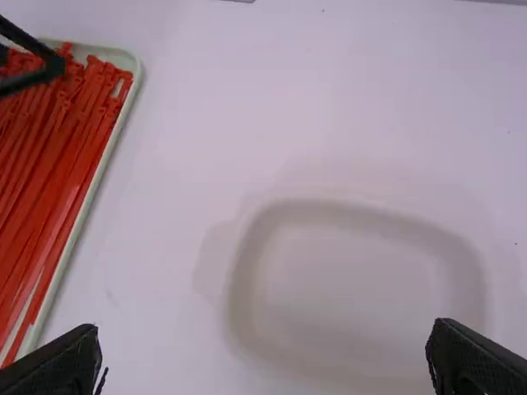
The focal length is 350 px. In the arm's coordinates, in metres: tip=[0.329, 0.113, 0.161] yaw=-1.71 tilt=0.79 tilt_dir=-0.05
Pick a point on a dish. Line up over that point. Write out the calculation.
Dish: at (351, 281)
Spot straight below the gripper: (288, 336)
Error right in the picture ≈ 0.053 m
Error up in the picture ≈ 0.043 m
Picture right, in the arm's axes = (cos(yaw), sin(yaw)) = (cos(-1.71), sin(-1.71)) = (-0.139, -0.990)
Picture up, in the arm's axes = (-sin(yaw), cos(yaw)) = (0.990, -0.139)
Move = error right * picture right + error up * picture up = 0.053 * (-0.139, -0.990) + 0.043 * (0.990, -0.139) = (0.035, -0.058) m
New position = tip + move = (0.329, 0.113) + (0.035, -0.058) = (0.364, 0.055) m
Length of the move = sqrt(0.035^2 + (-0.058)^2) = 0.068 m
Already lined up (within 0.02 m)? 0.068 >= 0.02, so no
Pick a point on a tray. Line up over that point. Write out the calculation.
Tray: at (113, 114)
Spot straight below the gripper: (288, 336)
Error right in the picture ≈ -0.172 m
Error up in the picture ≈ 0.212 m
Picture right, in the arm's axes = (cos(yaw), sin(yaw)) = (cos(-1.71), sin(-1.71)) = (-0.139, -0.990)
Picture up, in the arm's axes = (-sin(yaw), cos(yaw)) = (0.990, -0.139)
Move = error right * picture right + error up * picture up = -0.172 * (-0.139, -0.990) + 0.212 * (0.990, -0.139) = (0.234, 0.141) m
New position = tip + move = (0.329, 0.113) + (0.234, 0.141) = (0.563, 0.254) m
Length of the move = sqrt(0.234^2 + 0.141^2) = 0.273 m
Already lined up (within 0.02 m)? 0.273 >= 0.02, so no
